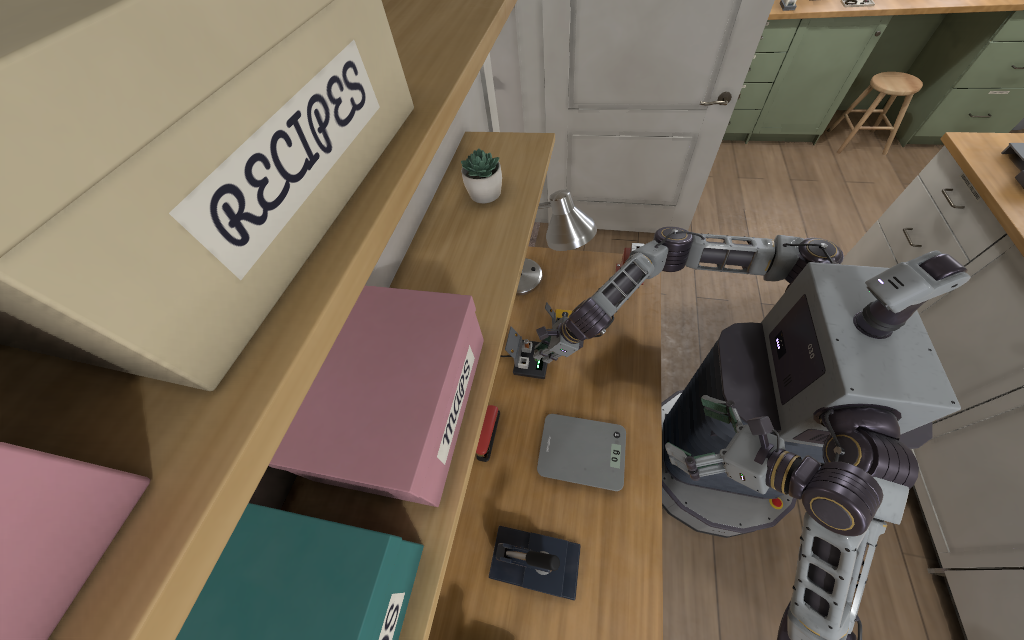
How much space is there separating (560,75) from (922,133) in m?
2.911

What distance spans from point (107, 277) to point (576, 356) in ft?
3.625

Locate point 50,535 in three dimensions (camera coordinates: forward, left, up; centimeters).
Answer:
(12.6, 15.4, -7.2)

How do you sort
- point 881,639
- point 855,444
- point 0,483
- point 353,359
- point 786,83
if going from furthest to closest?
point 786,83
point 881,639
point 855,444
point 353,359
point 0,483

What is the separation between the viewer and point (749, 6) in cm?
157.6

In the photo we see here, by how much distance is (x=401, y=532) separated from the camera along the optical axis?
1.570 ft

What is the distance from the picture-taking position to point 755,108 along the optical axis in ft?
9.436

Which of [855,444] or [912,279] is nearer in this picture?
[912,279]

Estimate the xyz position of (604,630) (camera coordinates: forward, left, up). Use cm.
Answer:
(80.3, -19.7, -66.1)

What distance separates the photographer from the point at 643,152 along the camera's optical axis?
7.181 ft

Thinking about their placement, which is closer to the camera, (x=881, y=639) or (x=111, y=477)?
(x=111, y=477)

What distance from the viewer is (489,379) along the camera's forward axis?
58.6 centimetres

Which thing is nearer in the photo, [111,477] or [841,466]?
[111,477]

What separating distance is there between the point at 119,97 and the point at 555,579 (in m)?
0.998

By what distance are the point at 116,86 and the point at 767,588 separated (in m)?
2.145

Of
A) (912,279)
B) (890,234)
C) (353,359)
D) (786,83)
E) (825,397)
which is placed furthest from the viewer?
(786,83)

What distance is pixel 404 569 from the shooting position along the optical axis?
0.414 meters

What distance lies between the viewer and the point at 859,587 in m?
0.667

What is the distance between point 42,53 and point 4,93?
0.016 meters

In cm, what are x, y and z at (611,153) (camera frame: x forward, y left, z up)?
(223.4, -59.0, 98.7)

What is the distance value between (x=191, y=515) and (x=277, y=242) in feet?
0.420

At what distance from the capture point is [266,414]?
16.9cm

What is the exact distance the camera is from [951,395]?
2.273 feet
